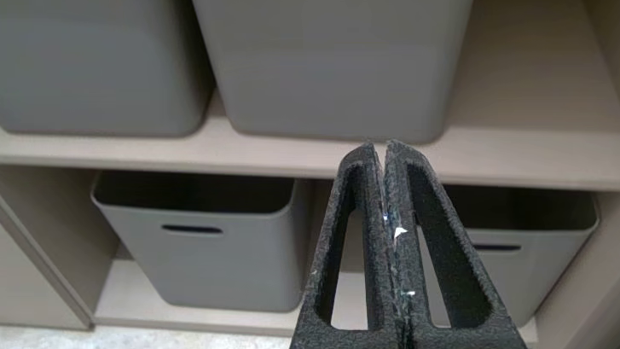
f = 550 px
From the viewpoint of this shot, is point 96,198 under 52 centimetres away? No
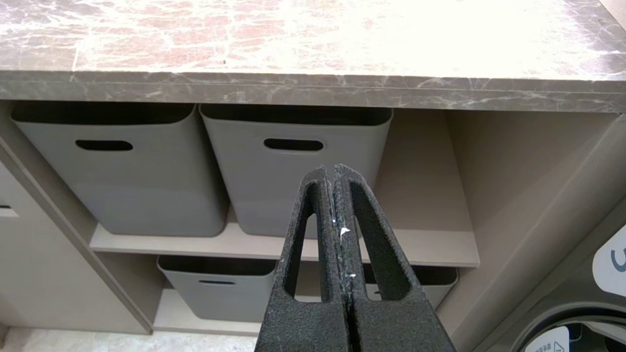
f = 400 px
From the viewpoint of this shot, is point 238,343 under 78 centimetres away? No
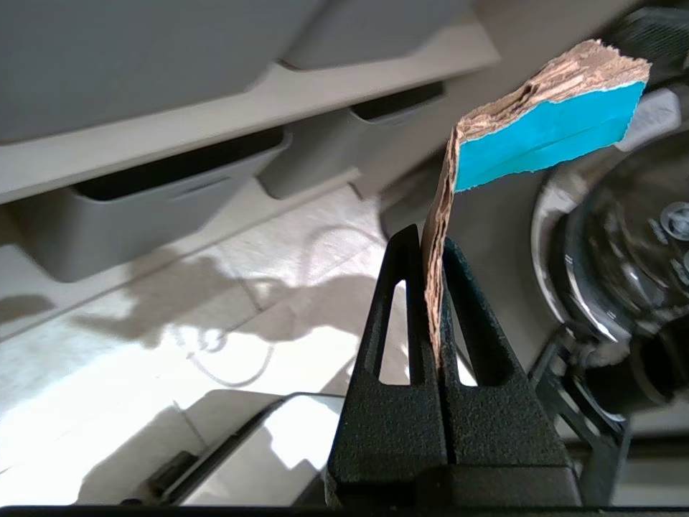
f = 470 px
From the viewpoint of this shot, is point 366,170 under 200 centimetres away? Yes
